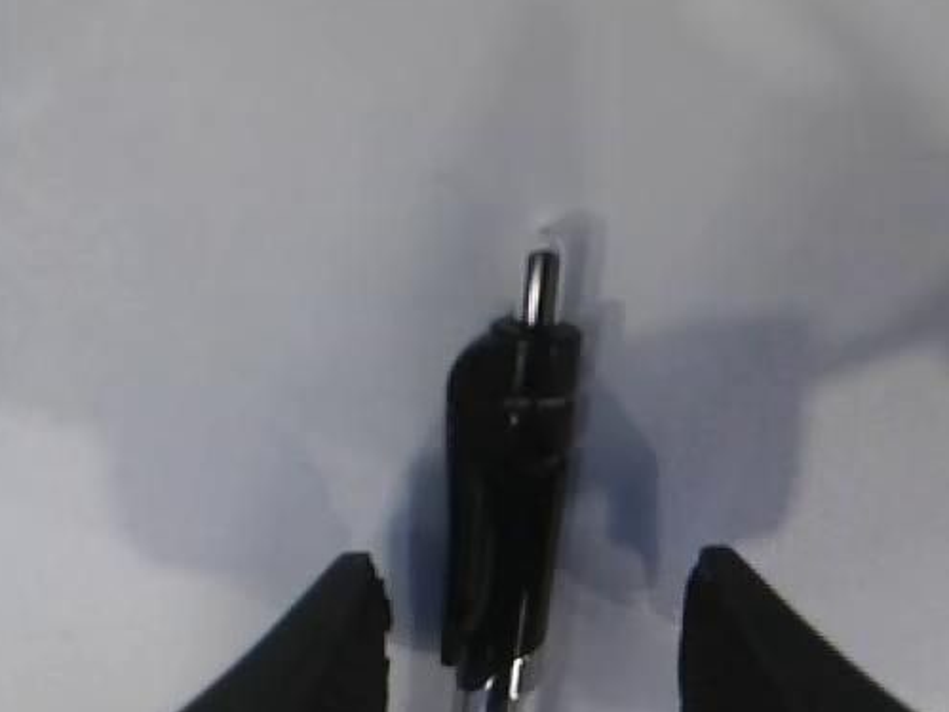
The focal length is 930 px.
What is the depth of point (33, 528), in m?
0.12
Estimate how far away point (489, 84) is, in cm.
11.0
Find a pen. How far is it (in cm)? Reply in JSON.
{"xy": [510, 396], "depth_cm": 11.1}
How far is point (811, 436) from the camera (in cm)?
12.4
